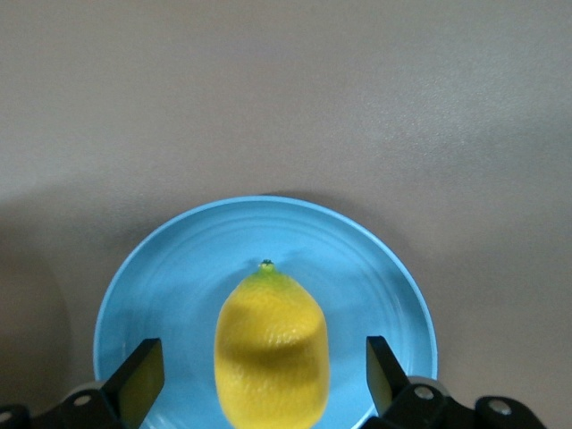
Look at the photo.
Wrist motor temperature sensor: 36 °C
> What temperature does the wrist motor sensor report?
The wrist motor sensor reports a temperature of 36 °C.
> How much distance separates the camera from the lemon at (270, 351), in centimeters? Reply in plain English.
I'd say 15.6 centimetres.
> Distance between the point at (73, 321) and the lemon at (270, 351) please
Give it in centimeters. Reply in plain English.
~15.2 centimetres
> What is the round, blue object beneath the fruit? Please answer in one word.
Plate
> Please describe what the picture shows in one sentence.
The picture shows a yellow lemon with a greenish tip on a round blue plate, set on a plain greyish surface, with the two dark fingers of a gripper on either side.
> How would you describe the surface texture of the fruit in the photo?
The fruit has a slightly dimpled, glossy skin.
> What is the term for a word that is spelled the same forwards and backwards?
Such a word is called a palindrome.
